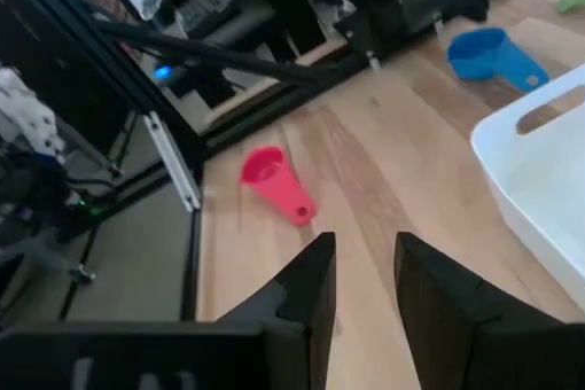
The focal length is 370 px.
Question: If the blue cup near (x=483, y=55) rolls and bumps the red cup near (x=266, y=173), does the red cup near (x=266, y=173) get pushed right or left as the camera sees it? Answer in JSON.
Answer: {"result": "left"}

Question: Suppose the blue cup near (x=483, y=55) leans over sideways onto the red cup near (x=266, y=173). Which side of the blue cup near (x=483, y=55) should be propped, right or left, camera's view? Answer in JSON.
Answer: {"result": "left"}

